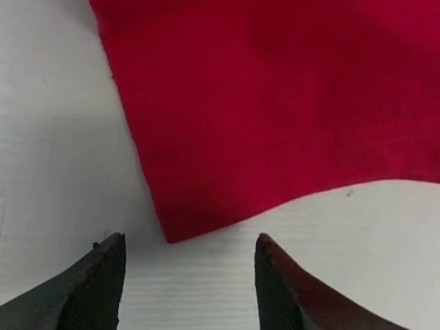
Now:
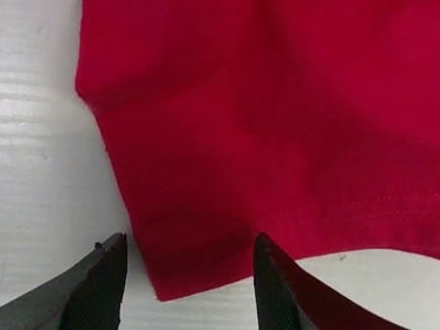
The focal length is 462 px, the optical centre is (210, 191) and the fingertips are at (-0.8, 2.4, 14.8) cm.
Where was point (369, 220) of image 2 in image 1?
[382, 148]
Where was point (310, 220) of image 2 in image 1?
[322, 151]
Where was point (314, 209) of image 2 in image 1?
[326, 138]
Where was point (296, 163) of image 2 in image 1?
[308, 91]
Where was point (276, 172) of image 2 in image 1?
[287, 102]
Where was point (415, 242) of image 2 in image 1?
[428, 168]
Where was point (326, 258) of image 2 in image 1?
[335, 193]
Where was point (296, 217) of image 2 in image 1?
[308, 148]
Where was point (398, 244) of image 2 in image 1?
[409, 172]
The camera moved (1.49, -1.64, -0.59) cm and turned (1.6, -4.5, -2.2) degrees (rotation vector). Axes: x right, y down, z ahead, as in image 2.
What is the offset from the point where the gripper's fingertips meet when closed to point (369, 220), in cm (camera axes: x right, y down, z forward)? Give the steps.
Match in image 1: (382, 148)
Lens distortion: small
Without the rotation = (382, 148) rotated by (-1.6, 4.5, 2.2) degrees = (426, 167)
Shift in x = 426 − 369 = 57 px
Pixels from centre = 426 − 210 = 216 px
Depth = (focal length × move right − pixels from centre × move ahead) ÷ shift = (462 × 1.49 − 216 × (-0.59)) ÷ 57 = (688.38 − (-127.44)) ÷ 57 = 815.82 ÷ 57 = 14.3 cm
Right of the camera = (x − centre x) × depth ÷ focal length = (369 − 210) × 14.3 ÷ 462 = 4.9 cm
Down from the camera = (y − centre y) × depth ÷ focal length = (220 − 191) × 14.3 ÷ 462 = 0.9 cm
Offset = (right, down, depth) − fingertips = (4.9, 0.9, 14.3) − (-0.8, 2.4, 14.8) = (5.7, -1.5, -0.5) cm
Between the fingers? no
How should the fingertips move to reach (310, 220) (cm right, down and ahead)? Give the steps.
Match in image 1: (322, 151)
Lens distortion: small
Without the rotation = (322, 151) rotated by (-1.6, 4.5, 2.2) degrees = (362, 168)
Shift in x = 362 − 310 = 52 px
Pixels from centre = 362 − 210 = 152 px
Depth = (focal length × move right − pixels from centre × move ahead) ÷ shift = (462 × 1.49 − 152 × (-0.59)) ÷ 52 = (688.38 − (-89.68)) ÷ 52 = 778.06 ÷ 52 = 15.0 cm
Right of the camera = (x − centre x) × depth ÷ focal length = (310 − 210) × 15.0 ÷ 462 = 3.2 cm
Down from the camera = (y − centre y) × depth ÷ focal length = (220 − 191) × 15.0 ÷ 462 = 0.9 cm
Offset = (right, down, depth) − fingertips = (3.2, 0.9, 15.0) − (-0.8, 2.4, 14.8) = (4.0, -1.5, 0.2) cm
Between the fingers? maybe
